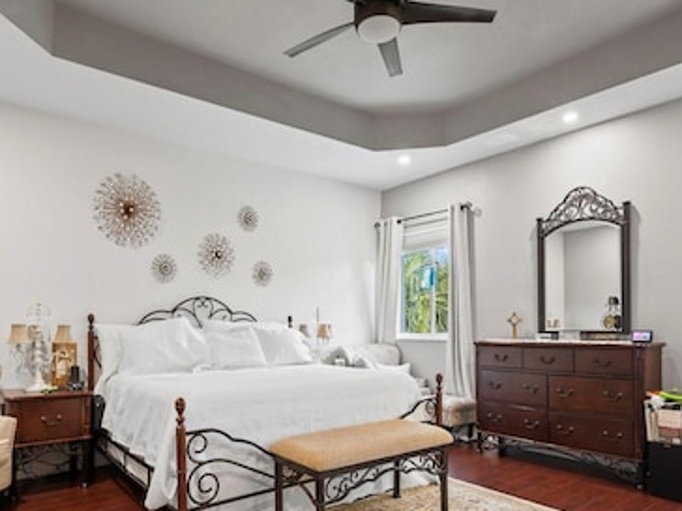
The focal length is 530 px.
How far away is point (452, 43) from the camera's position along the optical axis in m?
3.99

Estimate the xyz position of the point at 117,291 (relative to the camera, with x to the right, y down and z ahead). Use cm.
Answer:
(-187, 32, 441)

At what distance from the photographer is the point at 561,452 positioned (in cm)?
431

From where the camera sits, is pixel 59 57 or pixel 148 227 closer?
pixel 59 57

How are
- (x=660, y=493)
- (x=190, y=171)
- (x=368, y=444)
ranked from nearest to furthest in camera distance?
(x=368, y=444)
(x=660, y=493)
(x=190, y=171)

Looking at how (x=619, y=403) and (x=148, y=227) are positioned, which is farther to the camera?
(x=148, y=227)

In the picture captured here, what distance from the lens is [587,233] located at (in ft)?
14.8

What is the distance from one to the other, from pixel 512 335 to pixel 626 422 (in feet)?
4.56

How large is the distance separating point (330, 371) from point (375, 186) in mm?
3102

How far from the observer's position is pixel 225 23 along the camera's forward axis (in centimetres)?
373

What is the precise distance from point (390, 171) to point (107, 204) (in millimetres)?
2867

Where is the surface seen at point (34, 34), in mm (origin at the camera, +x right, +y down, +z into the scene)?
(-1780, -1248, 3298)

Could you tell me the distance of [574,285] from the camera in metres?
4.54

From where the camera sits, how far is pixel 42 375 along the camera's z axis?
386cm

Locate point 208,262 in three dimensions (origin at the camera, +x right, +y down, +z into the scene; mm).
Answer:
(-1232, 103, 4977)

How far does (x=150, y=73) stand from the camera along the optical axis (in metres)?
3.88

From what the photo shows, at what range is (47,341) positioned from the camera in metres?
4.01

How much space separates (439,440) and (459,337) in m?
2.44

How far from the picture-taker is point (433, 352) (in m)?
5.73

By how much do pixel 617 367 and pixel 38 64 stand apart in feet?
14.4

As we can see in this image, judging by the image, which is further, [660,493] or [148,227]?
[148,227]

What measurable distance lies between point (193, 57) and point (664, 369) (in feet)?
13.8

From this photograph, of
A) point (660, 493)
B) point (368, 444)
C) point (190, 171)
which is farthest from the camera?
point (190, 171)
